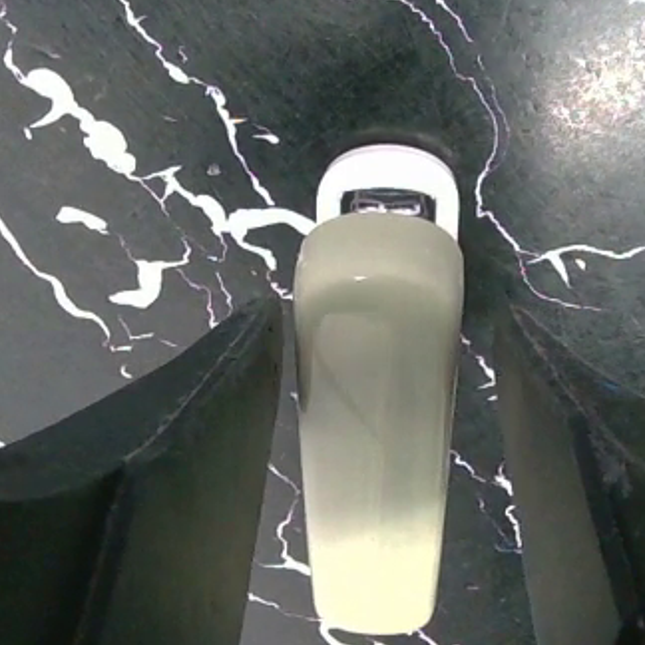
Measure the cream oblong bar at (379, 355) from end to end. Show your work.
Real span ≈ 10.4 cm
Endpoints: (379, 146), (379, 634)
Apparent span = 634 − 146 = 488 px
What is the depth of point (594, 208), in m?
0.17
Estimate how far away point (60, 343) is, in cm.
19.0
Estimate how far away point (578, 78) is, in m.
0.16
